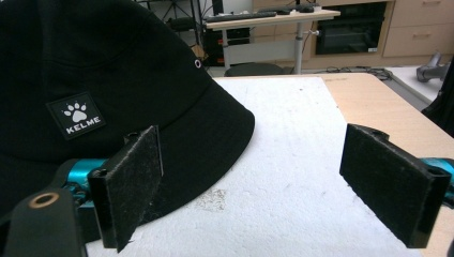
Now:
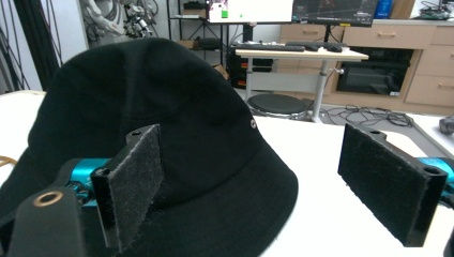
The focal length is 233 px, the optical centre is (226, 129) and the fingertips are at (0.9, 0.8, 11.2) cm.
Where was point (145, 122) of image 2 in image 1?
[77, 70]
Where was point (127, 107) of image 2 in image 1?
[47, 49]
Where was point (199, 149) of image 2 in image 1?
[143, 94]
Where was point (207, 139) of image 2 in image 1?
[150, 84]
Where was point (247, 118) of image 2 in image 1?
[191, 58]
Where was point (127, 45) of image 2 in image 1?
out of view
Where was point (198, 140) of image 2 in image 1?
[141, 86]
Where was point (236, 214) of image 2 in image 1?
[187, 151]
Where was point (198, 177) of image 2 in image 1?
[144, 120]
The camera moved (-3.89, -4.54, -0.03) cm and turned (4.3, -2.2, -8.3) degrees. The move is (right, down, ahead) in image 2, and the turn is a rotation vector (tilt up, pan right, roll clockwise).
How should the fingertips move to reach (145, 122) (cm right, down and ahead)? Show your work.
Match in image 1: (77, 70)
Lens distortion: small
With the camera's turn undone = (77, 70) rotated by (-4.3, 2.2, 8.3) degrees = (100, 70)
Shift in y = 70 − 122 = -52 px
Pixels from centre = 70 − 129 = -59 px
Depth = (focal length × move down − pixels from centre × move ahead) ÷ shift = (233 × (-4.54) − (-59) × (-0.03)) ÷ (-52) = (-1057.82 − 1.77) ÷ (-52) = -1059.59 ÷ (-52) = 20.4 cm
Right of the camera = (x − centre x) × depth ÷ focal length = (145 − 226) × 20.4 ÷ 233 = -7.1 cm
Down from the camera = (y − centre y) × depth ÷ focal length = (122 − 129) × 20.4 ÷ 233 = -0.6 cm
From the fingertips = (right, down, depth) − fingertips = (-7.1, -0.6, 20.4) − (0.9, 0.8, 11.2) = (-8.0, -1.4, 9.2) cm
Would closing now pinch that exact spot? no
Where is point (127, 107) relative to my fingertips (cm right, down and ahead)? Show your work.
Match in image 1: (47, 49)
Lens distortion: small
With the camera's turn undone = (47, 49) rotated by (-4.3, 2.2, 8.3) degrees = (76, 47)
Shift in y = 47 − 107 = -60 px
Pixels from centre = 47 − 129 = -82 px
Depth = (focal length × move down − pixels from centre × move ahead) ÷ shift = (233 × (-4.54) − (-82) × (-0.03)) ÷ (-60) = (-1057.82 − 2.46) ÷ (-60) = -1060.28 ÷ (-60) = 17.7 cm
Right of the camera = (x − centre x) × depth ÷ focal length = (127 − 226) × 17.7 ÷ 233 = -7.5 cm
Down from the camera = (y − centre y) × depth ÷ focal length = (107 − 129) × 17.7 ÷ 233 = -1.7 cm
From the fingertips = (right, down, depth) − fingertips = (-7.5, -1.7, 17.7) − (0.9, 0.8, 11.2) = (-8.4, -2.5, 6.5) cm
Would closing now pinch that exact spot? no
